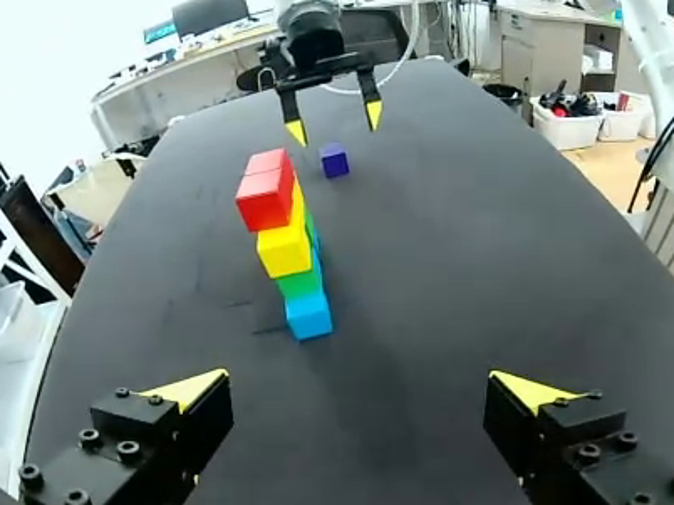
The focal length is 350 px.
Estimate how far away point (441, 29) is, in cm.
235.4
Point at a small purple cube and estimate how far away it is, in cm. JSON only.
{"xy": [334, 160], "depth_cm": 42.6}
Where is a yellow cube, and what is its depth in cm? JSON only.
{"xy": [282, 247], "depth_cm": 23.1}
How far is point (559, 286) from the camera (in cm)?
27.0
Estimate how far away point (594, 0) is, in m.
0.48
